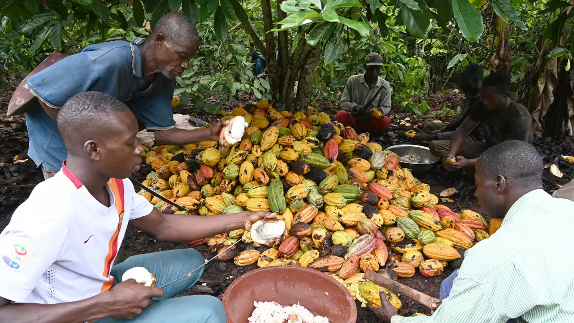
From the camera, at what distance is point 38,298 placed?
1343 mm

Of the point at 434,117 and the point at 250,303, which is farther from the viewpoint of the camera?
the point at 434,117

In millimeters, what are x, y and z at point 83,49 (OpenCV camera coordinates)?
(-1152, -635, 2131)

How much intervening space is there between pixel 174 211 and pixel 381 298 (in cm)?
187

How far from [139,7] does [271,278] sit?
7.02ft

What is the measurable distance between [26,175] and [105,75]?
288 centimetres

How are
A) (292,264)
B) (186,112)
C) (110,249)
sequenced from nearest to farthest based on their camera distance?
(110,249)
(292,264)
(186,112)

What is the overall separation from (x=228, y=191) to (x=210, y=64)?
2.87 m

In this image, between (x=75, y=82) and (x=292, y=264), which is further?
(x=292, y=264)

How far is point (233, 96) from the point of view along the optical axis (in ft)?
18.6

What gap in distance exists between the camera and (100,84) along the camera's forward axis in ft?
6.64

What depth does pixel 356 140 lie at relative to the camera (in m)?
3.99

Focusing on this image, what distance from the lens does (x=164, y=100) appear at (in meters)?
2.66

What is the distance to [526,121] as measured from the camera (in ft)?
12.3

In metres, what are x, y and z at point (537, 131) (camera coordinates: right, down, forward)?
(3.88, -0.47, 5.84)

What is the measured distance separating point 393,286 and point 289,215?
98 cm

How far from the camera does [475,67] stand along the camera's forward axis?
4578 millimetres

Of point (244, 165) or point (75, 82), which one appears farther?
point (244, 165)

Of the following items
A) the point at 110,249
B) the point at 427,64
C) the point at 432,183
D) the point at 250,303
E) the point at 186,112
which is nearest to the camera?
the point at 110,249

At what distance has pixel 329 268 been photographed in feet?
8.79

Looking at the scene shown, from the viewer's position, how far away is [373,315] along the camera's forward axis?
239cm

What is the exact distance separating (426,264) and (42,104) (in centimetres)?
261

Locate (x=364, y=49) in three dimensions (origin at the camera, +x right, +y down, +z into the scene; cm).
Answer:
(143, -206, 693)
